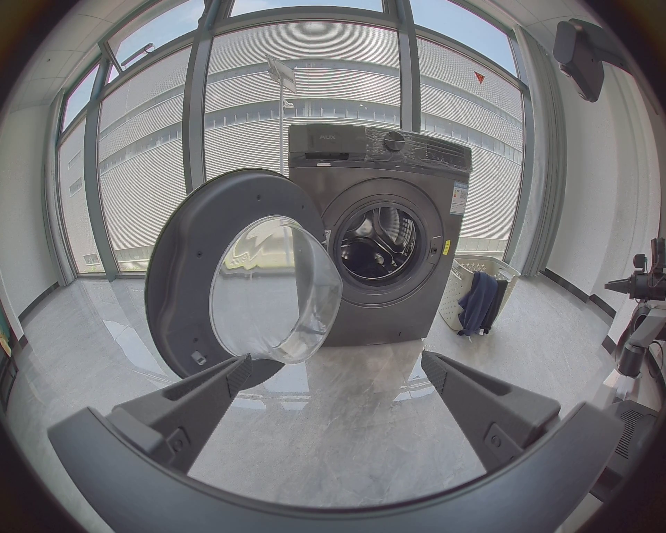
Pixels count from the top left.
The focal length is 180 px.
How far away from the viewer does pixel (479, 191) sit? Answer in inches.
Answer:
49.7 in
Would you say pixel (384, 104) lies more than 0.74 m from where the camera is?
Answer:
Yes
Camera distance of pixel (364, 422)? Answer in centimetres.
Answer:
47.3 cm
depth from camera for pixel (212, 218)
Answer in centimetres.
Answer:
20.5 cm
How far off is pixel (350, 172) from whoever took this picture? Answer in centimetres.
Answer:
47.1 cm
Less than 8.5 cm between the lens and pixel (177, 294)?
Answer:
No
